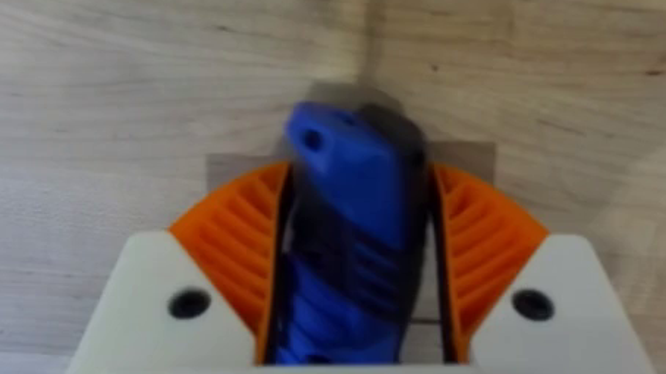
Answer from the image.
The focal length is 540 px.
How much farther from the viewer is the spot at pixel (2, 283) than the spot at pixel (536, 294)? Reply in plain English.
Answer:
By about 124 millimeters.
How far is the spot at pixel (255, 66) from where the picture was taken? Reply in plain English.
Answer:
Roughly 199 millimeters from the viewpoint.
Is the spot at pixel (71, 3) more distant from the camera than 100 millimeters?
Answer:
Yep.
